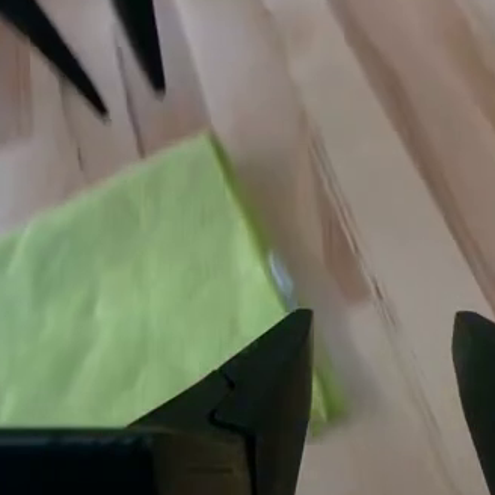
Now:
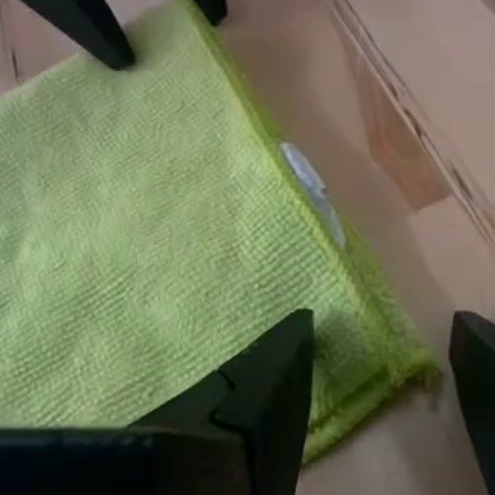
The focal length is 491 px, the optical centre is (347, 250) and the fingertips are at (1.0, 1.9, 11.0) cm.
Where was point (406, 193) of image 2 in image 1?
[344, 293]
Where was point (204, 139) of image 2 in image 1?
[220, 243]
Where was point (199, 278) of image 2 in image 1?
[217, 338]
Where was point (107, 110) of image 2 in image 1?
[152, 213]
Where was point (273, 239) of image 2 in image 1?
[262, 318]
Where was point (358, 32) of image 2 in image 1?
[326, 168]
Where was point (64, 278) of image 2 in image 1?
[126, 330]
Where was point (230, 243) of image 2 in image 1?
[234, 318]
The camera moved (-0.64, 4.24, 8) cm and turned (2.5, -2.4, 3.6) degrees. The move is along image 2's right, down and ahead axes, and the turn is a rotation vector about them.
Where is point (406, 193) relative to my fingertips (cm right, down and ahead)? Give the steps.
In image 1: (344, 293)
Lens distortion: small
Without the rotation = (344, 293) rotated by (-2.5, 2.4, -3.6) degrees = (368, 314)
Disparity in y = 314 - 193 = 121 px
Pixels from centre = 314 - 250 = 64 px
Depth = (focal length * move down - pixels from centre * move ahead) / disparity = (491 * 4.24 - 64 * 8) / 121 = (2081.84 - 512) / 121 = 1569.84 / 121 = 13.0 cm
Right of the camera = (x - centre x) * depth / focal length = (406 - 347) * 13.0 / 491 = 1.6 cm
Down from the camera = (y - centre y) * depth / focal length = (193 - 250) * 13.0 / 491 = -1.5 cm
From the fingertips = (right, down, depth) - fingertips = (1.6, -1.5, 13.0) - (1.0, 1.9, 11.0) = (0.6, -3.4, 2.0) cm
Between the fingers? no
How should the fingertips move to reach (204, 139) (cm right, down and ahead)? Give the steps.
In image 1: (220, 243)
Lens distortion: small
Without the rotation = (220, 243) rotated by (-2.5, 2.4, -3.6) degrees = (242, 272)
Disparity in y = 272 - 139 = 133 px
Pixels from centre = 272 - 250 = 22 px
Depth = (focal length * move down - pixels from centre * move ahead) / disparity = (491 * 4.24 - 22 * 8) / 133 = (2081.84 - 176) / 133 = 1905.84 / 133 = 14.3 cm
Right of the camera = (x - centre x) * depth / focal length = (204 - 347) * 14.3 / 491 = -4.2 cm
Down from the camera = (y - centre y) * depth / focal length = (139 - 250) * 14.3 / 491 = -3.2 cm
From the fingertips = (right, down, depth) - fingertips = (-4.2, -3.2, 14.3) - (1.0, 1.9, 11.0) = (-5.2, -5.1, 3.3) cm
Between the fingers? no
